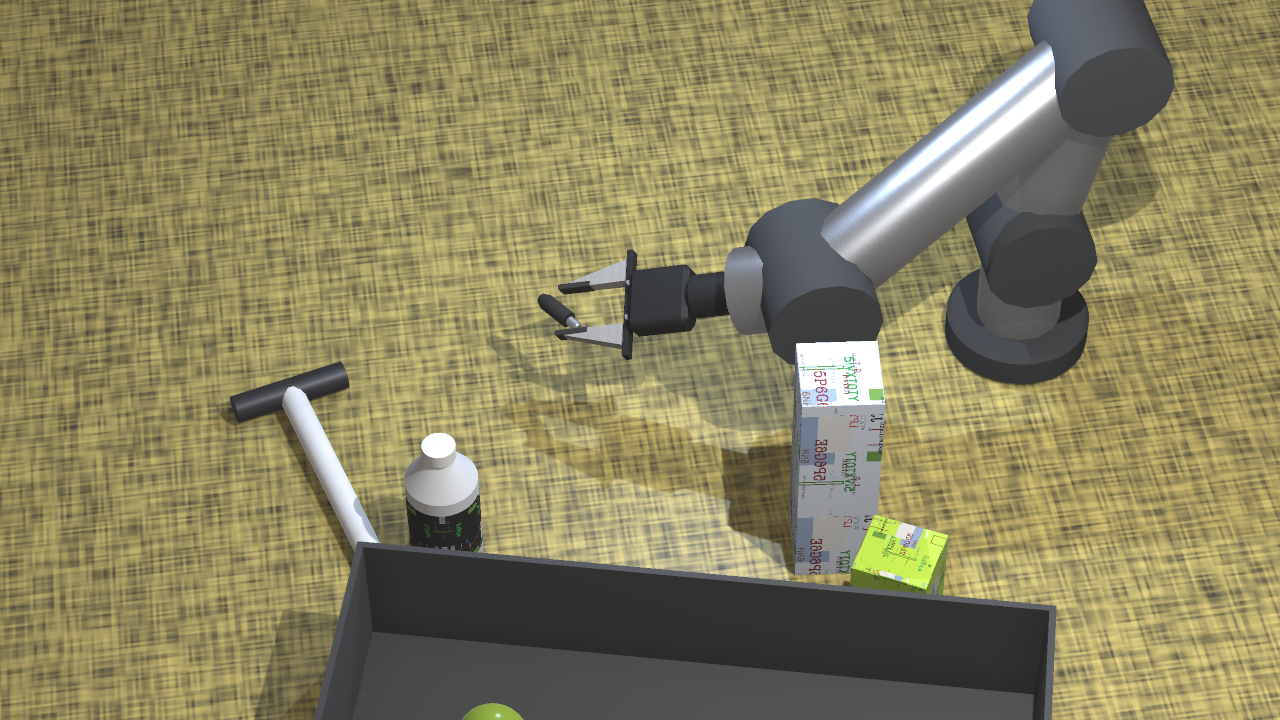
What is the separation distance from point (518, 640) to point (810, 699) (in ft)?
0.862

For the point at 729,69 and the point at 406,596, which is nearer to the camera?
the point at 406,596

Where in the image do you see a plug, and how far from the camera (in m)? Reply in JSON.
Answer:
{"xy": [558, 311], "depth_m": 2.895}

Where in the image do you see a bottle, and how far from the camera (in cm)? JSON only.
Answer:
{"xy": [443, 498], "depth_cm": 275.8}

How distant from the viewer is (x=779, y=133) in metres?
3.231

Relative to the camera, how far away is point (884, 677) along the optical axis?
107.88 inches

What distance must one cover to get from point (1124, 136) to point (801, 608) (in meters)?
0.784

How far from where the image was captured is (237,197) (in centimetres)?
317.3

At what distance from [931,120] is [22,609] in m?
1.067

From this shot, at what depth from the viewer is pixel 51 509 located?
9.482 ft

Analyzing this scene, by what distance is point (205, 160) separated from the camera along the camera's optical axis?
321.1 centimetres

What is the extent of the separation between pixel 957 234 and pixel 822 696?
597mm

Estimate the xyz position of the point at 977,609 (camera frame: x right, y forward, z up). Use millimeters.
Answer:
(286, 2657, -211)

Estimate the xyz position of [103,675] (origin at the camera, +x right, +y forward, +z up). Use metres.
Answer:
(-0.471, 2.758, -0.277)

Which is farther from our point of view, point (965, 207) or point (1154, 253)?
point (1154, 253)

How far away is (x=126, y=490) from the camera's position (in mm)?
2905

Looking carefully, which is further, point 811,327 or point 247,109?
point 247,109

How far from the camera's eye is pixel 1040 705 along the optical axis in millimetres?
2658

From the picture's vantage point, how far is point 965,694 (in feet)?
8.963
